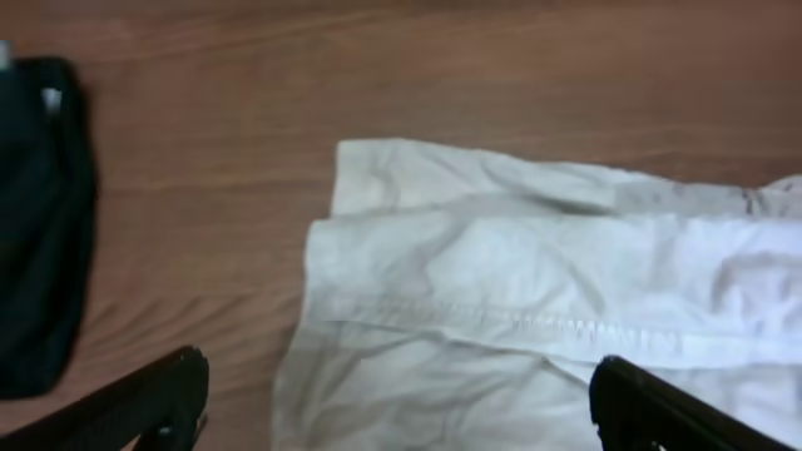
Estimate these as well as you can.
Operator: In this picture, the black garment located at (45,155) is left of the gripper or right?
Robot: To bring the tool in line with the black garment located at (45,155), nudge it left.
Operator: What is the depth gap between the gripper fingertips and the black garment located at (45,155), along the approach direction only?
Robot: Counting only the direction the gripper points, the black garment located at (45,155) is ahead of the jaw tips by 21.4 cm.
